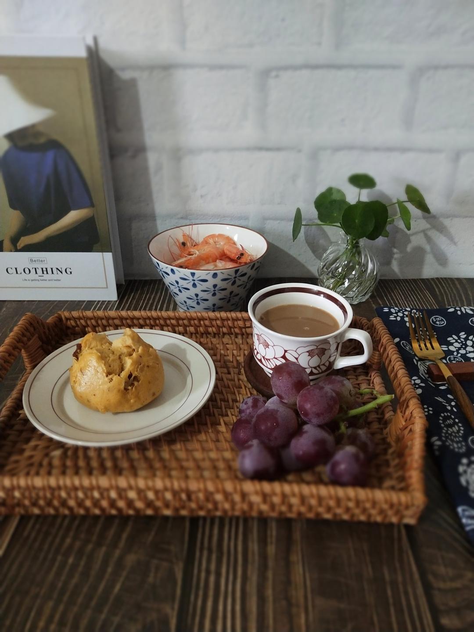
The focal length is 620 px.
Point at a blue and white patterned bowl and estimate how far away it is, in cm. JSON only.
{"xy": [207, 280], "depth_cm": 60.6}
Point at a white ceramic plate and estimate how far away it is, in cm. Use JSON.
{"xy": [119, 426], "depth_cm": 47.4}
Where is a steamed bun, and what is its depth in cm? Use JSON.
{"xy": [116, 372], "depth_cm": 48.5}
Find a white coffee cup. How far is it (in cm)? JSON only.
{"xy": [305, 348], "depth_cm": 49.0}
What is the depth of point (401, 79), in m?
0.624
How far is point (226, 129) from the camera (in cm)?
65.3
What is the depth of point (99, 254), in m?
0.654
